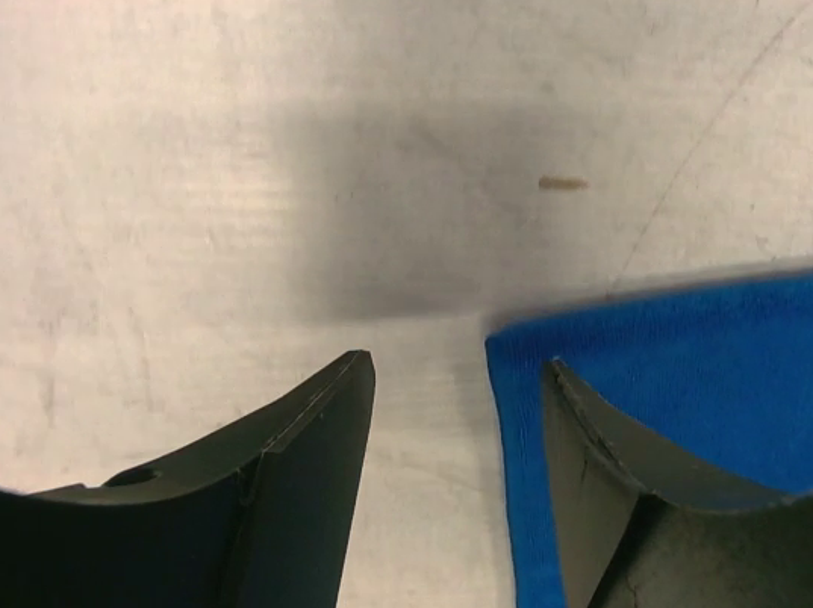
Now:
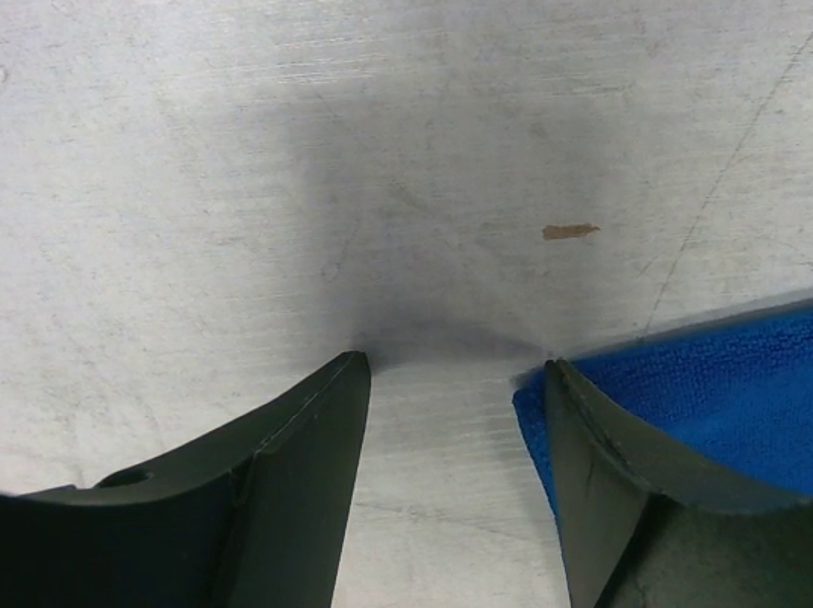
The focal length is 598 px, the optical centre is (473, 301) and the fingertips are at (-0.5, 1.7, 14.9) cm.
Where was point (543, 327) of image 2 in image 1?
[525, 274]
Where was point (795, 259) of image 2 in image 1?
[745, 233]
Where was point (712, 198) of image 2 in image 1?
[683, 169]
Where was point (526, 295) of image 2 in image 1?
[514, 243]
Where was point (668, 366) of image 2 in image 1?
[628, 324]
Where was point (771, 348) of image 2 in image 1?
[711, 314]
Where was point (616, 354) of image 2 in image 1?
[586, 310]
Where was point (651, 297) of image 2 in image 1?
[624, 254]
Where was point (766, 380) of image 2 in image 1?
[704, 344]
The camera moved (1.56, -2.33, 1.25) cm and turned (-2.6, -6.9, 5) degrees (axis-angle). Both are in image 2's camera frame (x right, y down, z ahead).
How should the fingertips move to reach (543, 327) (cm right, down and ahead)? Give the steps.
In image 1: (525, 274)
Lens distortion: small
Without the rotation = (525, 274) rotated by (2.6, 6.9, -5) degrees = (595, 238)
Shift in y = 238 - 327 = -89 px
Pixels from centre = 238 - 301 = -63 px
Depth = (focal length × move down - pixels from centre × move ahead) / shift = (598 × (-2.33) - (-63) × 1.25) / (-89) = (-1393.34 - (-78.75)) / (-89) = -1314.59 / (-89) = 14.8 cm
Right of the camera = (x - centre x) × depth / focal length = (543 - 473) × 14.8 / 598 = 1.7 cm
Down from the camera = (y - centre y) × depth / focal length = (327 - 301) × 14.8 / 598 = 0.6 cm
Offset = (right, down, depth) - fingertips = (1.7, 0.6, 14.8) - (-0.5, 1.7, 14.9) = (2.2, -1.1, -0.1) cm
Is that point where the fingertips would close? maybe
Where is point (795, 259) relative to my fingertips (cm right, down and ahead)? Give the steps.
In image 1: (745, 233)
Lens distortion: small
Without the rotation = (745, 233) rotated by (2.6, 6.9, -5) degrees = (831, 171)
Shift in y = 171 - 259 = -88 px
Pixels from centre = 171 - 301 = -130 px
Depth = (focal length × move down - pixels from centre × move ahead) / shift = (598 × (-2.33) - (-130) × 1.25) / (-88) = (-1393.34 - (-162.5)) / (-88) = -1230.84 / (-88) = 14.0 cm
Right of the camera = (x - centre x) × depth / focal length = (795 - 473) × 14.0 / 598 = 7.5 cm
Down from the camera = (y - centre y) × depth / focal length = (259 - 301) × 14.0 / 598 = -1.0 cm
Offset = (right, down, depth) - fingertips = (7.5, -1.0, 14.0) - (-0.5, 1.7, 14.9) = (8.0, -2.7, -0.9) cm
Is that point where the fingertips would close? no
